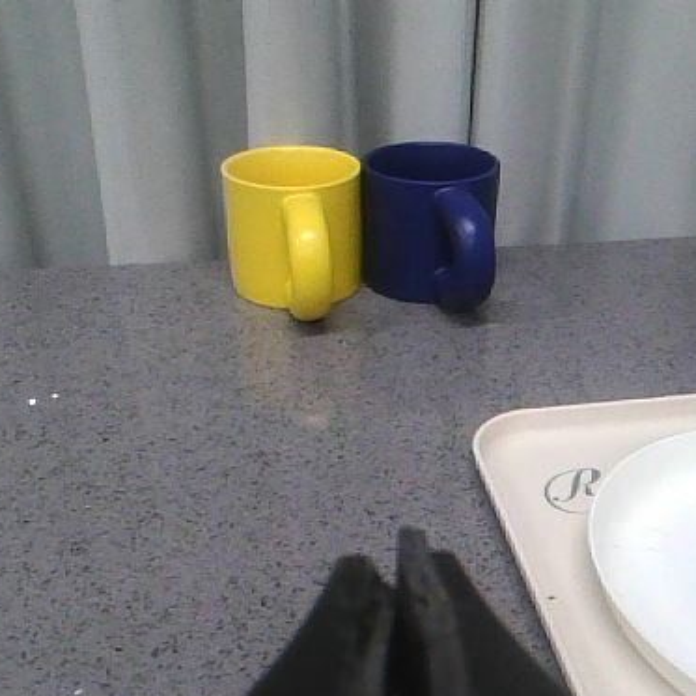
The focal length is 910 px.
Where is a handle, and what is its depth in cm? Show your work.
Position in the image: (467, 280)
Edges: (463, 309), (466, 191)
Size in the image = √((466 − 463)² + (309 − 191)²) = 118 px
True size ≈ 7.0 cm
Depth = focal length × true size / size in the image = 910 × 7.0 / 118 = 54.0 cm
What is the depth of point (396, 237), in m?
0.57
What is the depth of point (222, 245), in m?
0.66
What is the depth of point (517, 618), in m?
0.35
